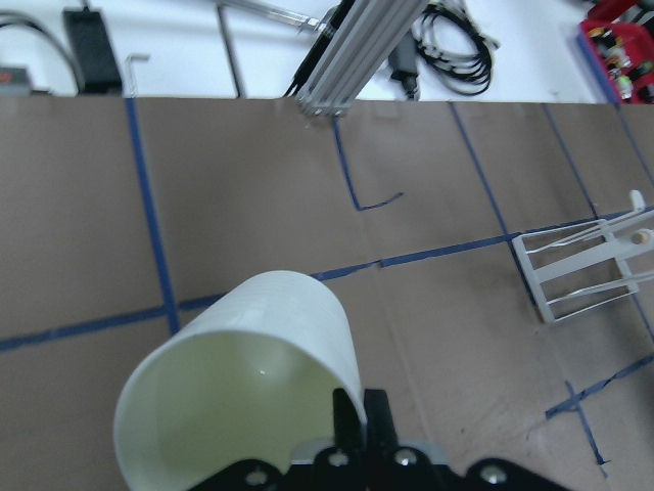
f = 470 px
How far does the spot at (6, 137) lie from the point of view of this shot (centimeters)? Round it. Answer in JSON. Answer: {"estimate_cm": 45}
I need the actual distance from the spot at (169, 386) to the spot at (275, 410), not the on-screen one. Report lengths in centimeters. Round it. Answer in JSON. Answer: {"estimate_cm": 5}
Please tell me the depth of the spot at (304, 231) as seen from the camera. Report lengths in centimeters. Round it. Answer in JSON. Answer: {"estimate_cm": 55}
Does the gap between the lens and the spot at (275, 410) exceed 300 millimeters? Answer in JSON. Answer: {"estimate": false}
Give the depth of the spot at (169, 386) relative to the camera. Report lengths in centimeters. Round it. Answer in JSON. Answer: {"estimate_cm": 18}
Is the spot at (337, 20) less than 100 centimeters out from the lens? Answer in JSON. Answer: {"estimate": true}
